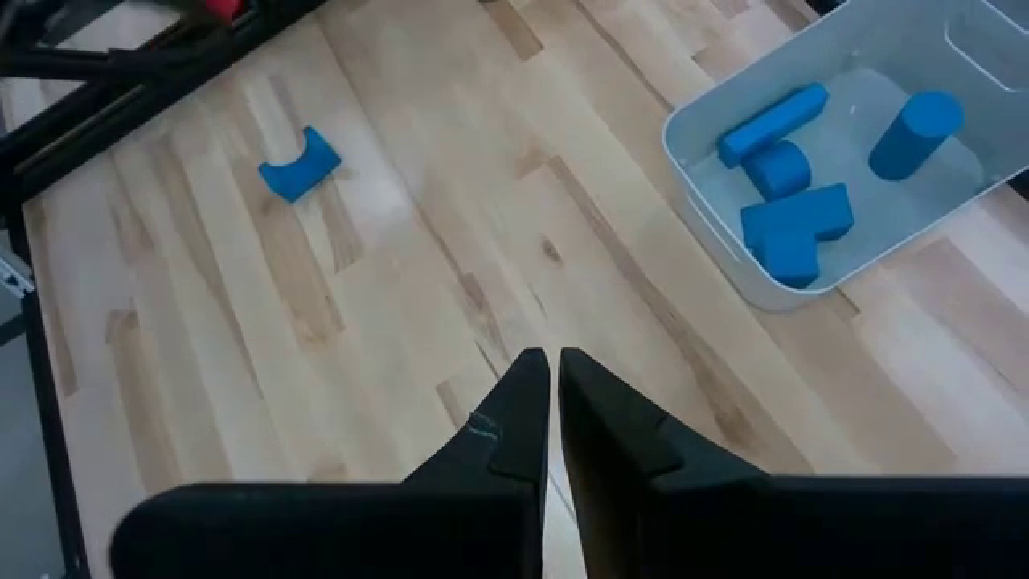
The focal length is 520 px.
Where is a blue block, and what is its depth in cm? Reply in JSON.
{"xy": [801, 105], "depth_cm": 35.6}
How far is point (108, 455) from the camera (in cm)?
43.9
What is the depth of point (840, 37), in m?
0.338
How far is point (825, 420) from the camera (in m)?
0.326
